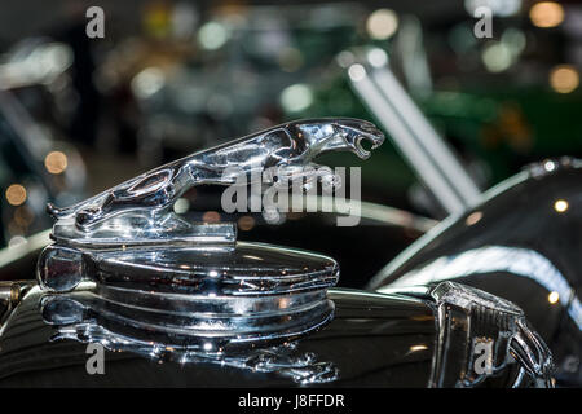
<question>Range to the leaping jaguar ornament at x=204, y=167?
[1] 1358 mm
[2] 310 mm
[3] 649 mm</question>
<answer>[3]</answer>
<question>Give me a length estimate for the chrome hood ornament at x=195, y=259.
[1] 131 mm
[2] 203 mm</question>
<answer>[2]</answer>
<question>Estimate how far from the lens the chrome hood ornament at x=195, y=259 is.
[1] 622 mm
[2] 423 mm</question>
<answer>[1]</answer>
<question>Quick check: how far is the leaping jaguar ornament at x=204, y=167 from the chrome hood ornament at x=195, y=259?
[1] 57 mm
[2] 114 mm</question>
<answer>[1]</answer>
